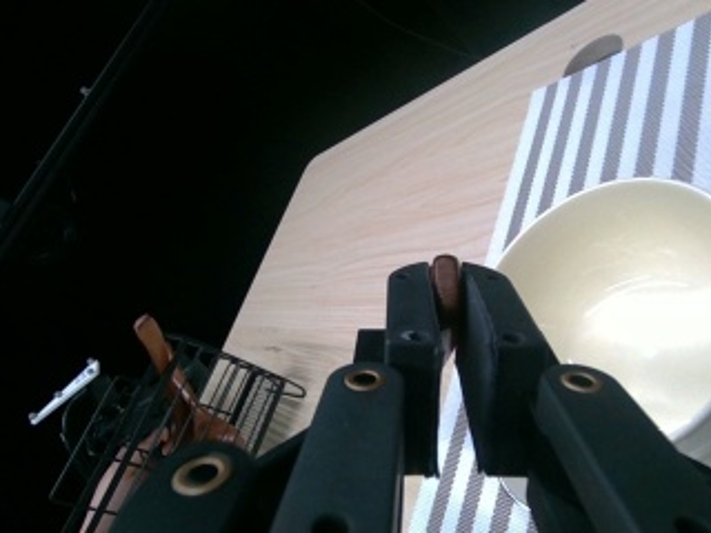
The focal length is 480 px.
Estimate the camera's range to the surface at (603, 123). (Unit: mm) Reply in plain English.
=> The surface at (603, 123) appears at a camera distance of 319 millimetres.
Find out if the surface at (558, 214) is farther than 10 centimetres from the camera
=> yes
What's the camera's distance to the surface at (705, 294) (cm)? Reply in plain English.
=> Measured from the camera, the surface at (705, 294) is 19.8 centimetres away.
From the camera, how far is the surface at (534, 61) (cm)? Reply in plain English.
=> The range from the camera to the surface at (534, 61) is 42.6 centimetres.
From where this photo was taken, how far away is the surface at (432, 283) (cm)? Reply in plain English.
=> The surface at (432, 283) has a depth from the camera of 10.9 centimetres.
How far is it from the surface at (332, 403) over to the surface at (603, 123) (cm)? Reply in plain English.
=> In the real scene, the surface at (332, 403) and the surface at (603, 123) are separated by 32.9 centimetres, point to point.
